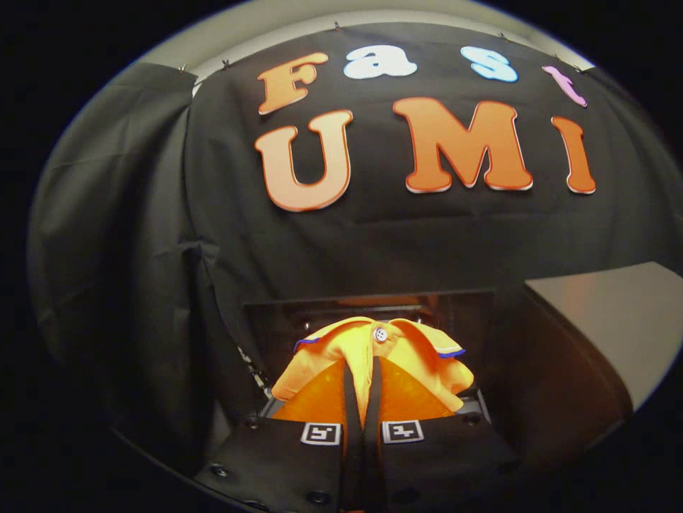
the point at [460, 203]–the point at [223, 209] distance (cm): 79.3
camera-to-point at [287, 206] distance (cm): 72.1
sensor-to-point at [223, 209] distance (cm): 77.3
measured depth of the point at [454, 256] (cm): 61.4
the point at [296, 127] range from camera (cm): 64.4
